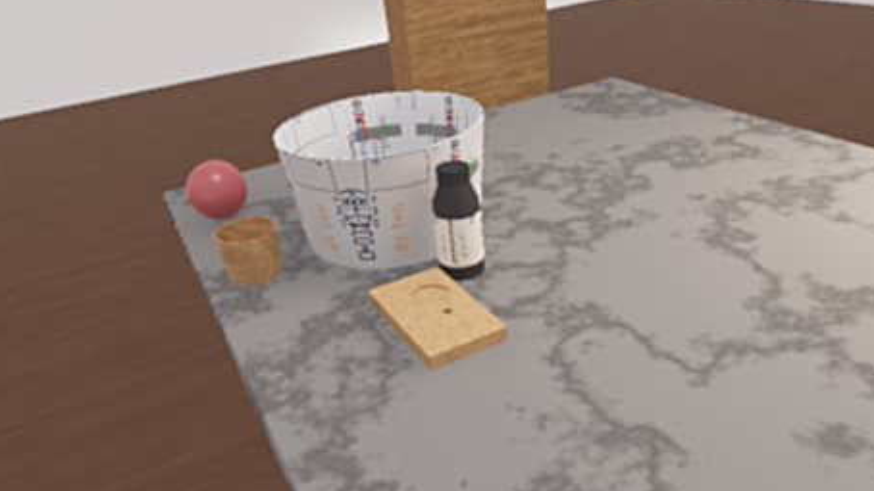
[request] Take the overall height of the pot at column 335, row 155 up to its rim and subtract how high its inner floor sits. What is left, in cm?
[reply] 11.2 cm
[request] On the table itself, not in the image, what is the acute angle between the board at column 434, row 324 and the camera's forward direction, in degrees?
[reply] 24°
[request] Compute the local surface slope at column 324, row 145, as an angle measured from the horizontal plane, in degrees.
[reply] 85°
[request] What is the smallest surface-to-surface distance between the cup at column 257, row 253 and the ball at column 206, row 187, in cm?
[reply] 10.2 cm
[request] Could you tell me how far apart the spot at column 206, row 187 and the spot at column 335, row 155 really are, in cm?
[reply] 14.7 cm
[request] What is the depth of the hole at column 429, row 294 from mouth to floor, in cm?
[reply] 0.3 cm
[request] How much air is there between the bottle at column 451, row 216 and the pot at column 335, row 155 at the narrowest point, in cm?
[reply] 0.8 cm
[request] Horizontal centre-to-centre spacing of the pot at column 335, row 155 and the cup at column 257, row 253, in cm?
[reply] 15.5 cm
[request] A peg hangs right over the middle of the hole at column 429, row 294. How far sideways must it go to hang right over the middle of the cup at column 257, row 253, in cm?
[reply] 20.0 cm
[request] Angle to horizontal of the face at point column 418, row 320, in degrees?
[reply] 0°
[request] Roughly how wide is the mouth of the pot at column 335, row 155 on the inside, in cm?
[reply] 20.4 cm
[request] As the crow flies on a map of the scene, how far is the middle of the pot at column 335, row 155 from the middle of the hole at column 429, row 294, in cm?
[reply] 17.6 cm
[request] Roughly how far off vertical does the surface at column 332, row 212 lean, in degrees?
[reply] 6°
